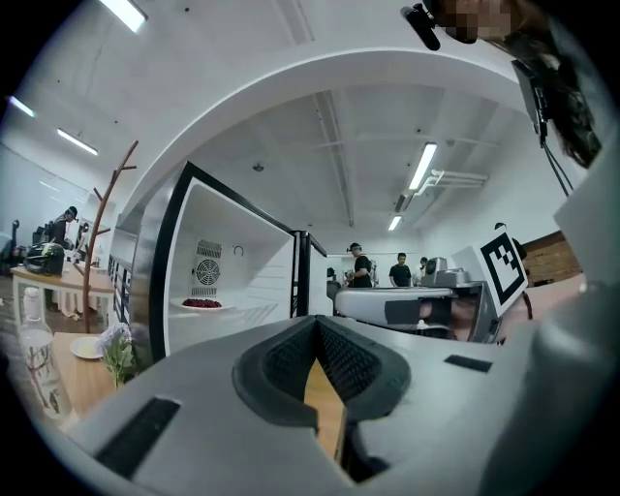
What depth does the camera see point column 355, row 193 at?
3.75 metres

What depth does the camera see point column 351, row 142 at?
2.16 metres

What depth does the camera see point column 217, row 186 at?
0.24 metres

What depth does the camera see point column 321, row 229 at?
5.57 metres

What depth does the camera see point column 361, row 189 at?
3.57 metres

What depth does the camera see point column 355, row 327 at?
0.09 metres

